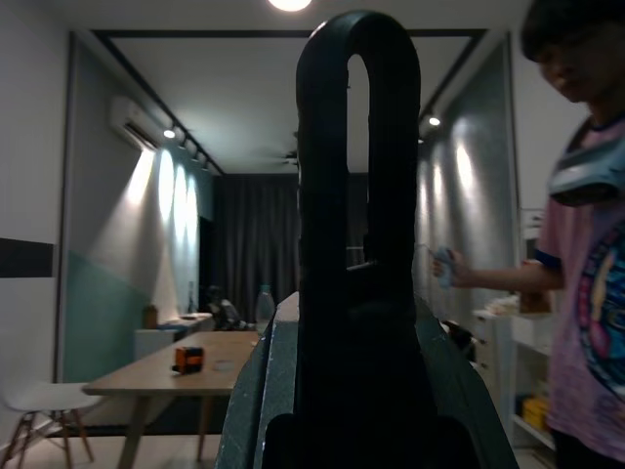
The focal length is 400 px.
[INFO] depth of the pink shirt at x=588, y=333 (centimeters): 69.6
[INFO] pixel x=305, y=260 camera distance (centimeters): 7.1
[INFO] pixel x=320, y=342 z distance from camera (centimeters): 7.2
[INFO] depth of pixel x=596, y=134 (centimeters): 75.6
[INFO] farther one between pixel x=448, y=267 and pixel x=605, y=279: pixel x=448, y=267
